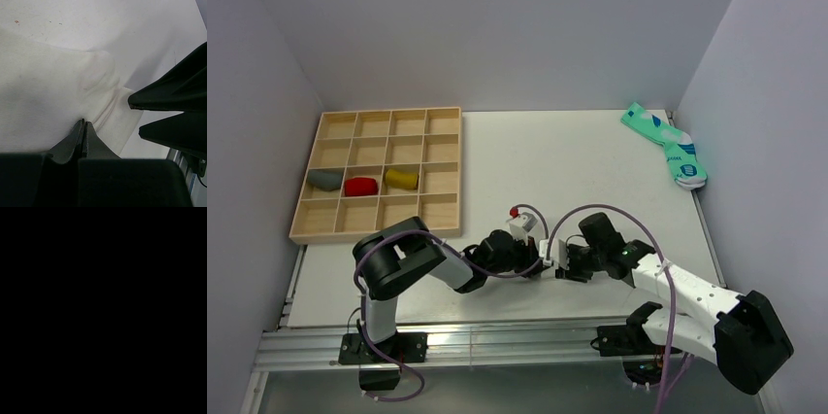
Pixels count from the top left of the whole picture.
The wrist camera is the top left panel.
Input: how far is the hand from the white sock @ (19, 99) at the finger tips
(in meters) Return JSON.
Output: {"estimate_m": 0.058}
